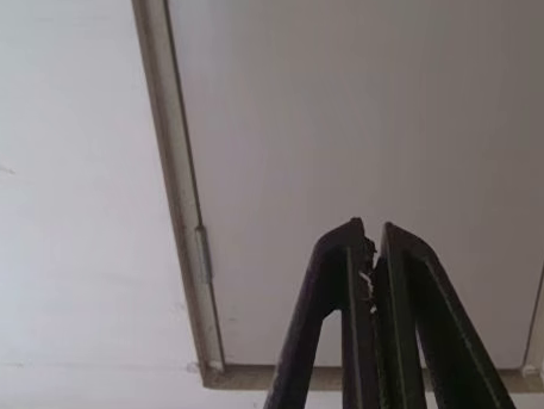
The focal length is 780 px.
Tell me the distance from the viewpoint to the spot at 189,302. Use meters. Just the number.
Answer:
1.203
Where along the depth axis is the spot at 120,162, counting from the camera? Use meters. Just the number.
Answer:
1.058
Give the depth of the spot at 537,165 relative to the camera. Use meters. Just the number.
Answer:
1.035
Estimate the distance between the camera and the spot at 539,84. Use meters. Just the number.
Answer:
0.970
Is the spot at 211,277 set back farther from the camera than the spot at 158,25?
Answer:
Yep
